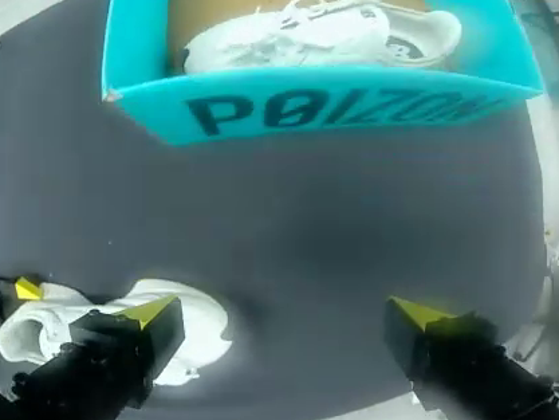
Measure how far pixel (519, 192) and pixel (262, 389) are from each other. [inches] Tell me briefly. The 3D distance between pixel (519, 192) and pixel (262, 389) comes to 19.8 in.
From this vantage point, how far off is pixel (519, 192) (inches)? Tell me briefly. From the lens, pixel (519, 192) is about 13.8 in away.
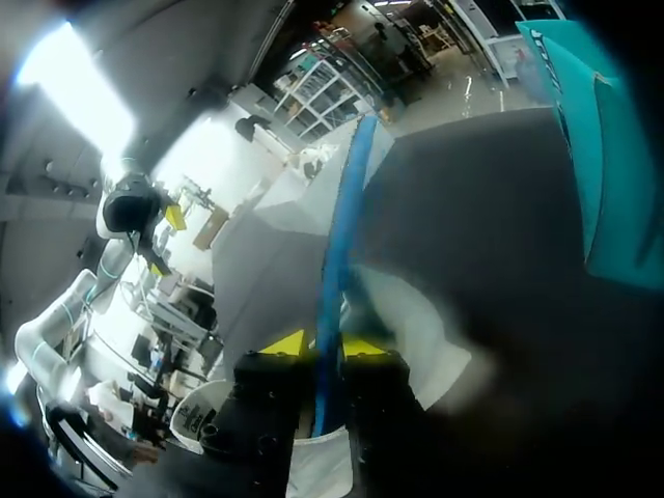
Measure how far pixel (202, 283) and pixel (222, 291) are from each other. [inches] Tell me briefly. The 3D distance between pixel (202, 283) and pixel (222, 291) comes to 144.7 in.
From this vantage point, how far off is pixel (381, 360) (inches)? Tell me briefly. From the lens, pixel (381, 360) is about 3.0 in away.
